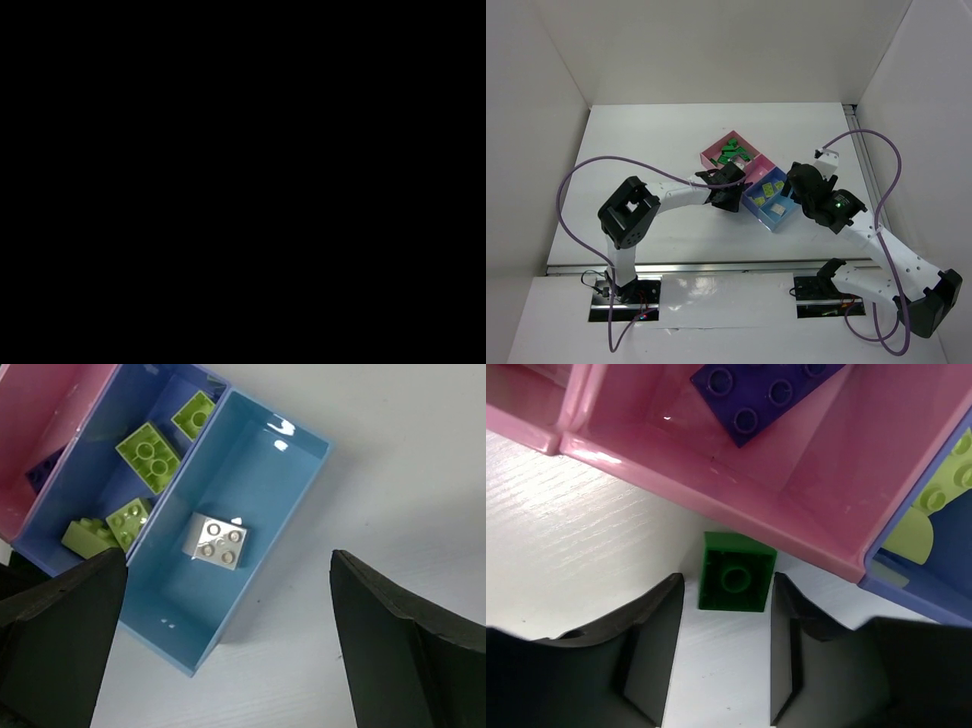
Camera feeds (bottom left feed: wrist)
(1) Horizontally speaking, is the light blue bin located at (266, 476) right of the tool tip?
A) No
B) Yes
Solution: B)
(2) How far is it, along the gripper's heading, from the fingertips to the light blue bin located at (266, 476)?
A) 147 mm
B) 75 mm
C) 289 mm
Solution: A)
